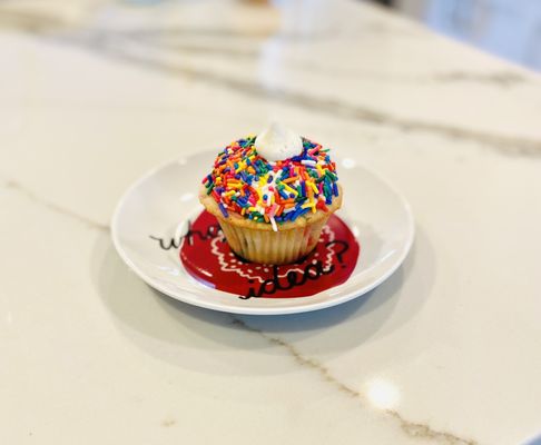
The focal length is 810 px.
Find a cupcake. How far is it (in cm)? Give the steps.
Position in the image: (272, 195)
Endpoints: (232, 249), (312, 141)
Span in pixels = √((312 - 232)² + (249 - 141)²) = 134 px
Actual span ≈ 6.7 cm
Distance from the camera = focal length · actual span / span in pixels = 810 · 6.7 / 134 = 40.5 cm
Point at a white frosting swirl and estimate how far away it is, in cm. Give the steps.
Position in the image: (278, 142)
Endpoints: (254, 142), (302, 144)
Span in pixels = √((302 - 254)² + (144 - 142)²) = 48 px
Actual span ≈ 2.4 cm
Distance from the camera = focal length · actual span / span in pixels = 810 · 2.4 / 48 = 40.5 cm
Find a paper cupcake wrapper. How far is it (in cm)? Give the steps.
Position in the image: (273, 241)
Endpoints: (227, 241), (318, 239)
Span in pixels = √((318 - 227)² + (241 - 239)²) = 91 px
Actual span ≈ 4.6 cm
Distance from the camera = focal length · actual span / span in pixels = 810 · 4.6 / 91 = 40.9 cm
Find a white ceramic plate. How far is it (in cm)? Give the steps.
Position in the image: (183, 203)
Endpoints: (114, 231), (412, 240)
Span in pixels = √((412 - 114)² + (240 - 231)²) = 298 px
Actual span ≈ 15.9 cm
Distance from the camera = focal length · actual span / span in pixels = 810 · 15.9 / 298 = 43.2 cm
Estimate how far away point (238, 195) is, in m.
0.400
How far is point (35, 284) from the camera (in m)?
0.411
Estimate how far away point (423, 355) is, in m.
0.373
